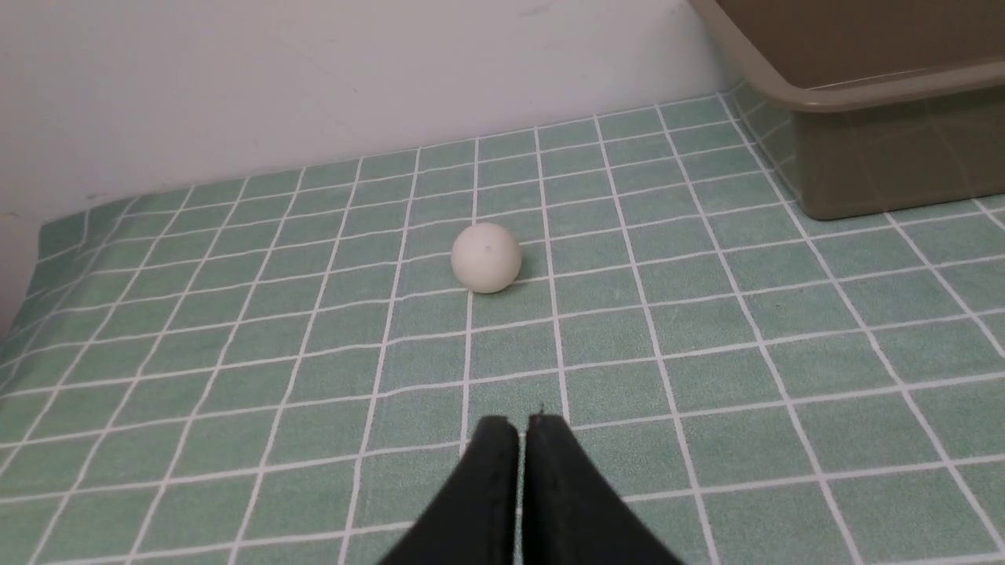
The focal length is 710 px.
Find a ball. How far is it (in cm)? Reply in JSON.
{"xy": [486, 257], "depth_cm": 38.7}
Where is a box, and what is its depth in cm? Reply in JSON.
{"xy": [872, 94], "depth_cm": 34.0}
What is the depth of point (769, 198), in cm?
44.1
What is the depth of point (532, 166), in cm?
52.6
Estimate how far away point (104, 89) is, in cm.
56.0
